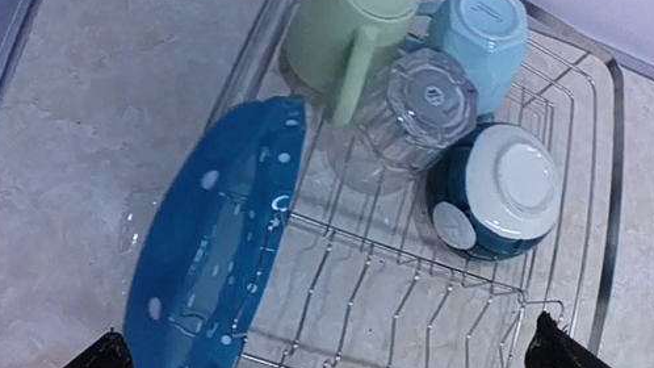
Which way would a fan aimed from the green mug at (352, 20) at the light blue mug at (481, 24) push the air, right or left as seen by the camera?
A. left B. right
B.
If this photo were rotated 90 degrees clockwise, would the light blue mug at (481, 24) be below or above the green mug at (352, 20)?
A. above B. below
B.
